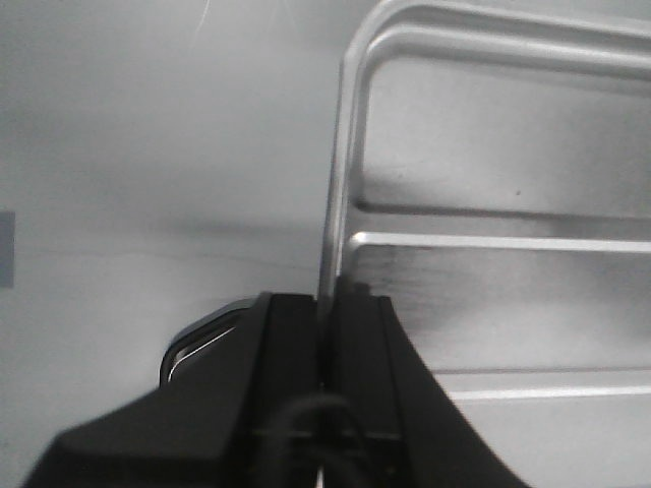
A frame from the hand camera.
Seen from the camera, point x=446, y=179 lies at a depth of 6 inches.
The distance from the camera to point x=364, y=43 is 5 inches.
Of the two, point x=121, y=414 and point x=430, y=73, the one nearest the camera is point x=121, y=414.
